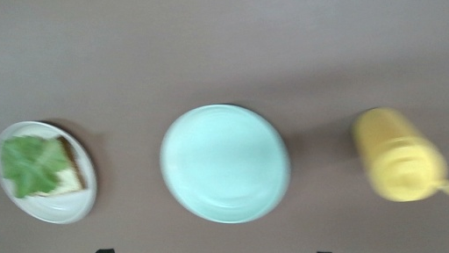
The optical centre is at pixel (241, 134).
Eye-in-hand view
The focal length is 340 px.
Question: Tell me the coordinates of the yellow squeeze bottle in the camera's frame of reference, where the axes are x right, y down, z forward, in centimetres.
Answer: [16.0, 3.2, 32.8]

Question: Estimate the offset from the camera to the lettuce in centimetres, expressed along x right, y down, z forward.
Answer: [-37.7, 4.4, 60.6]

